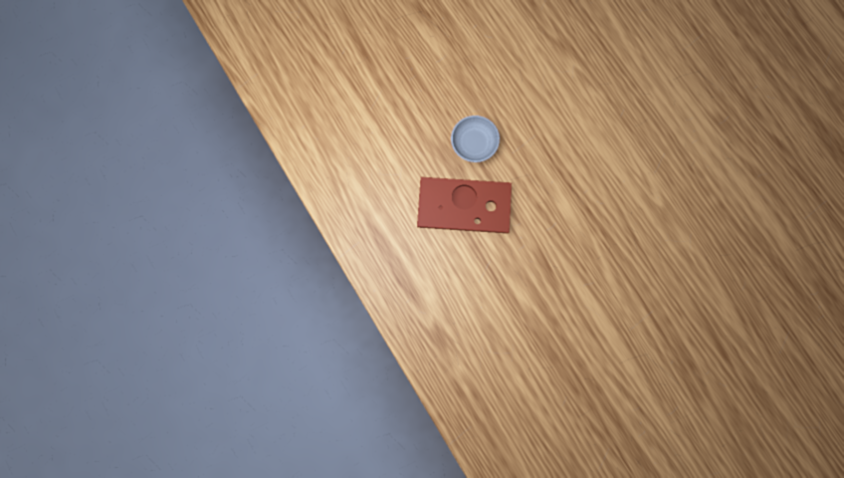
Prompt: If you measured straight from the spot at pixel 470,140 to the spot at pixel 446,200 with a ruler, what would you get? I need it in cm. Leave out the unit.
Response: 12.3

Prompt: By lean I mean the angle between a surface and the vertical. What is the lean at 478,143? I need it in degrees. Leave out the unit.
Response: 90

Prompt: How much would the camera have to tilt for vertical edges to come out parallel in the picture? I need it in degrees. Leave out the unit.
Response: 81

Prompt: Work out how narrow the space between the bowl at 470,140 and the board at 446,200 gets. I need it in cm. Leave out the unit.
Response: 3.2

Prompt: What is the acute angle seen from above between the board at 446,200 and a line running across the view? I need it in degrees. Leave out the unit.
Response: 4

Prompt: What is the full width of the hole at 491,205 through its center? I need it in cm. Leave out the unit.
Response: 2.0

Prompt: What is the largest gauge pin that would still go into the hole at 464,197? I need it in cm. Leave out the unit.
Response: 4.6

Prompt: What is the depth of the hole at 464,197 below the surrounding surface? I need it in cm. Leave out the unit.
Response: 1.1

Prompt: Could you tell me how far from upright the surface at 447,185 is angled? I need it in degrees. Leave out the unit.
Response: 89

